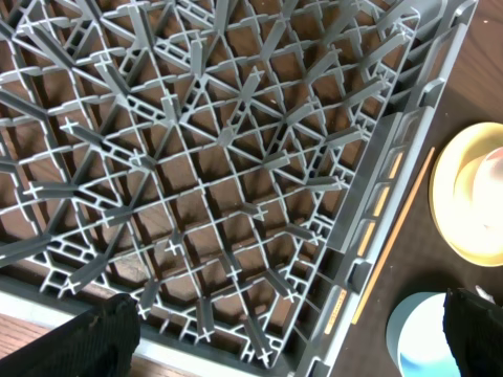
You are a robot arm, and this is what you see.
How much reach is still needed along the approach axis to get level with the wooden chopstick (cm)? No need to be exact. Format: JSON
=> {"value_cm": 33}
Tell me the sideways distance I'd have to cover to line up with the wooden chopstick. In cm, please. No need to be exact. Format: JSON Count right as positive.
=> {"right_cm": 17}
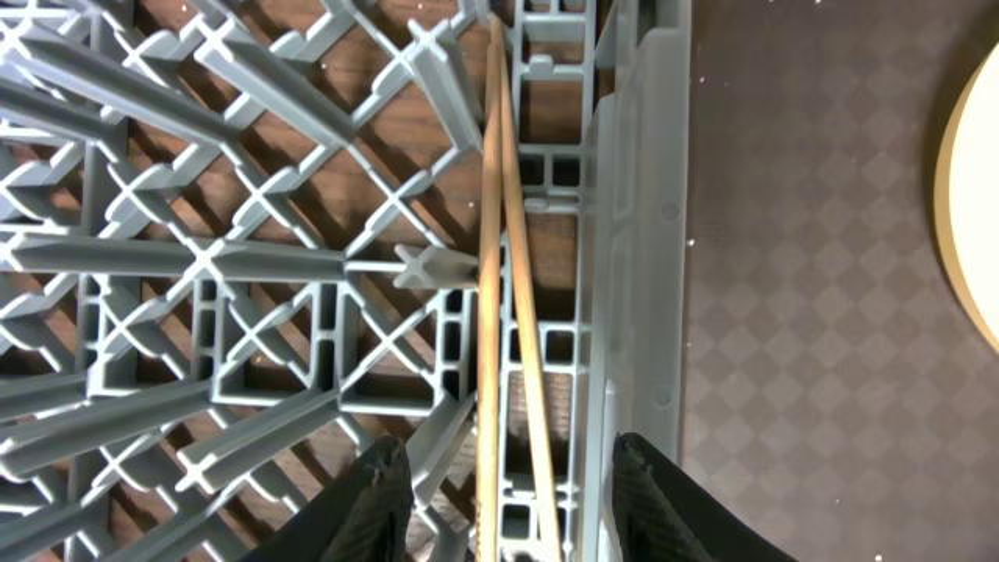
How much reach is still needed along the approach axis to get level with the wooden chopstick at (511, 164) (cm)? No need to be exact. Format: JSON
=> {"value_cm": 12}
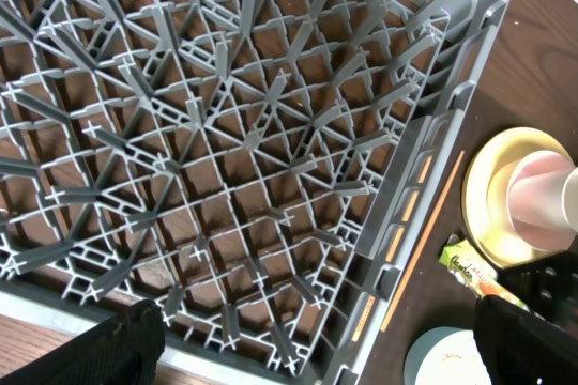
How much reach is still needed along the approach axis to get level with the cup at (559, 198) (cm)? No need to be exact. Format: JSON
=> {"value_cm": 26}
